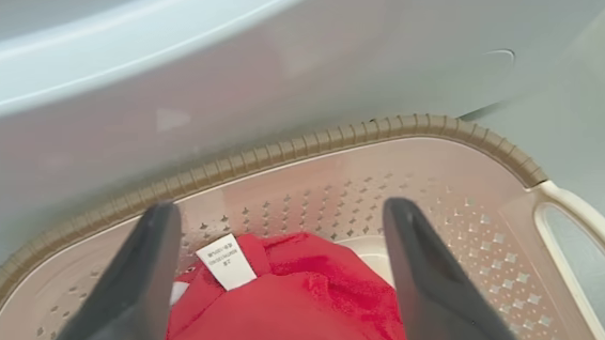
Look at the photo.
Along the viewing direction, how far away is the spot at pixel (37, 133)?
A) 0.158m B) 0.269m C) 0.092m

A

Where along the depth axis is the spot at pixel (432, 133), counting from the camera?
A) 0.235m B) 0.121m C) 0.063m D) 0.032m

A

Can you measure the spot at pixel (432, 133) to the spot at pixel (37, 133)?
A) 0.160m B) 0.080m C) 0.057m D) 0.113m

A

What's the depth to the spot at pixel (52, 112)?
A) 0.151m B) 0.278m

A

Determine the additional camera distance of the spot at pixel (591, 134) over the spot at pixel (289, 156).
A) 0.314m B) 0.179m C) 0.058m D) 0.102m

B

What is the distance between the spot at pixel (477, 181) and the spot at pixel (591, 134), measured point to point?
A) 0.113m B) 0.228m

B

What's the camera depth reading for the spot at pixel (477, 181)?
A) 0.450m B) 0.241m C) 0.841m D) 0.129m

B

